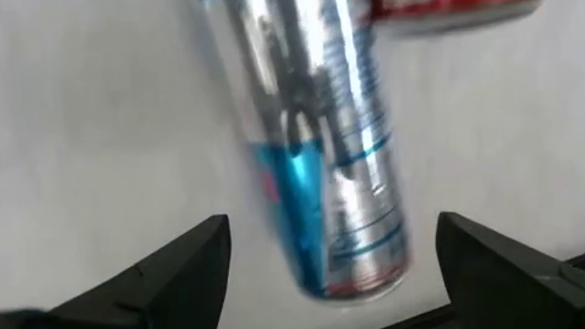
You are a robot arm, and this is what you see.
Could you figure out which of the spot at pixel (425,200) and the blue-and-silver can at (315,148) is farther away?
spot at pixel (425,200)
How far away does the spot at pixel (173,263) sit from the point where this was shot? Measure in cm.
7.5
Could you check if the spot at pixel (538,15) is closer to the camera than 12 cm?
no
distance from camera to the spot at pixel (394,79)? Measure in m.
0.177
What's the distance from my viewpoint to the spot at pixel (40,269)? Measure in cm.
15.8
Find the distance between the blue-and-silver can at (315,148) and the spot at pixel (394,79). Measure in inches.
2.8
